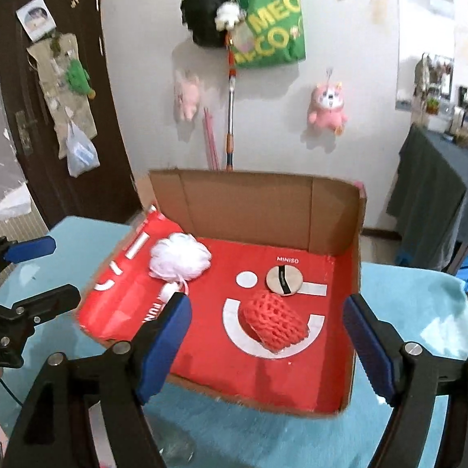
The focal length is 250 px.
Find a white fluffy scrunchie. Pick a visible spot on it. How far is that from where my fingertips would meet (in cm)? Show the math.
Where the fingertips would meet: pixel (267, 300), depth: about 12.9 cm
White fluffy scrunchie: pixel (178, 259), depth: about 34.0 cm
Ahead = object depth - fingertip depth = 34.0 - 12.9 = 21.1 cm
Right of the fingertips: about -12.5 cm
Down from the fingertips: about 0.3 cm
Distance = sqrt(ahead^2 + right^2 + down^2) = sqrt(21.1^2 + (-12.5)^2 + 0.3^2) = 24.5 cm
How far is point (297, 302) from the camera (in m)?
0.341
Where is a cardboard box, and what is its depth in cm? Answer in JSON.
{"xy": [313, 215], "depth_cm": 36.7}
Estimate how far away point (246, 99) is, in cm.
118.3
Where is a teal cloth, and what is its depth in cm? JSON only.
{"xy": [284, 440], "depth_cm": 19.8}
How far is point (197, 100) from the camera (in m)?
1.198
